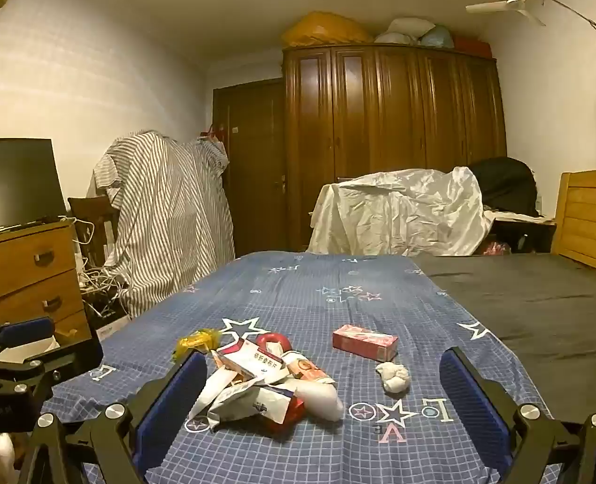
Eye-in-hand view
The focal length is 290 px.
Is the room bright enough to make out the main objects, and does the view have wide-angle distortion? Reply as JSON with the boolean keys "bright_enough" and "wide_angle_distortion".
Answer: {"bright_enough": true, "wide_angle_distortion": true}
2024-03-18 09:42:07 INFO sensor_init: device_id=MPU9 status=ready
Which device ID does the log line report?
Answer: The log line reports the device ID MPU9.
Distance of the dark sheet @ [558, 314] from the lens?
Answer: 22 inches
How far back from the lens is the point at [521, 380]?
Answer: 14 inches
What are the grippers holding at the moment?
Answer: Nothing that can be seen.
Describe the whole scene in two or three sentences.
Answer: This is a bedroom with a blue checked cover in the foreground, on which sit a pile of mixed small items, a pink and red box and a crumpled white item. Behind it are a tall brown wooden wardrobe, a door and furniture draped with striped and pale covers. A wooden chest of drawers with a dark screen on it stands on the left, and a dark sheet covers the area on the right.
